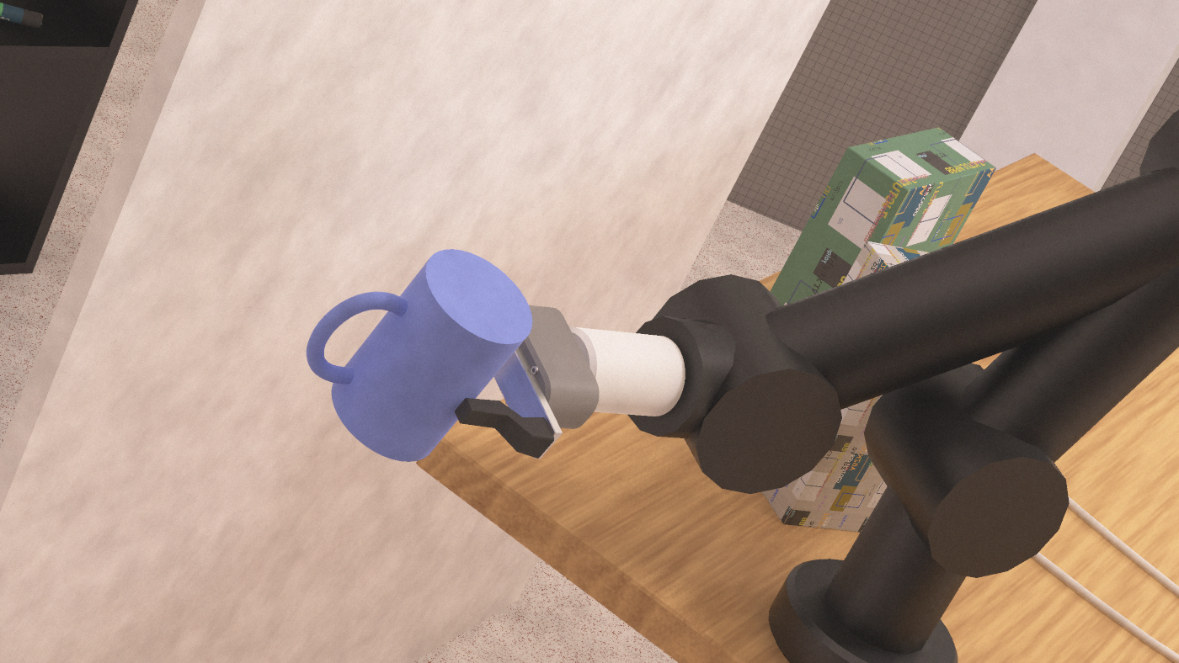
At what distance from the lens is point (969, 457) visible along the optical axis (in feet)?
5.39

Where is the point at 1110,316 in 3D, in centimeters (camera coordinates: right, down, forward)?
(31.8, -0.9, 163.7)

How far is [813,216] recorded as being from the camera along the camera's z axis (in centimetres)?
201.5

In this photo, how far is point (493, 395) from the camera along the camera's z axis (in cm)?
272.8

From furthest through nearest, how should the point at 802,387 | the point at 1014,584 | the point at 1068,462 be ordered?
the point at 1068,462, the point at 1014,584, the point at 802,387

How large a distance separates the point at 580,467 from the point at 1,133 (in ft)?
5.75

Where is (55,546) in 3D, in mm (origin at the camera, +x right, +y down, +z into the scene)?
(-417, 168, 2094)

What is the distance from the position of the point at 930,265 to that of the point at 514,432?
0.30 metres

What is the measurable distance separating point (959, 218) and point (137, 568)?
74.3cm

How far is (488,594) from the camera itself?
311.9 cm

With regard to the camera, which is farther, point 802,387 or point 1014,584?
point 1014,584

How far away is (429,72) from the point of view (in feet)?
7.04

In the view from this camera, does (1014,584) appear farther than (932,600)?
Yes

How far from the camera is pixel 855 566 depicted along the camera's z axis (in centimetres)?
172.4

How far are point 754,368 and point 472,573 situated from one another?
1440 mm

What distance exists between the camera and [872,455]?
68.08 inches

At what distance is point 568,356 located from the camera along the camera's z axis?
1.56m

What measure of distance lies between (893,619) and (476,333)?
403 millimetres

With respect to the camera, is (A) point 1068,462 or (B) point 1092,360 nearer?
(B) point 1092,360

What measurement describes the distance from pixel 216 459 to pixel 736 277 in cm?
69.7

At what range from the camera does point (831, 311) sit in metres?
1.65

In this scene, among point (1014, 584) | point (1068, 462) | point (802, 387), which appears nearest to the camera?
point (802, 387)

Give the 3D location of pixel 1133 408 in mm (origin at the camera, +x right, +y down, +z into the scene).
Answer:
(471, 67, 2324)
